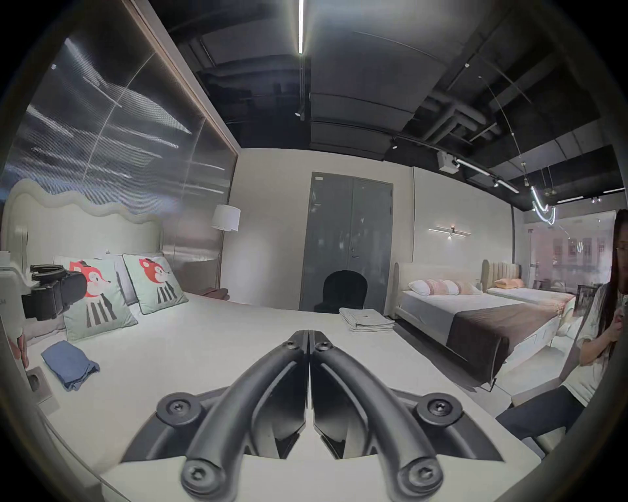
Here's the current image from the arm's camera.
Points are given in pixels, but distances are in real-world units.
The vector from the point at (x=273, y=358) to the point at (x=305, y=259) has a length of 2.86 meters.
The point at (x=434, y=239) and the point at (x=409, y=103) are 2.38 meters apart.
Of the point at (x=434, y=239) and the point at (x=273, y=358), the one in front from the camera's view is the point at (x=273, y=358).
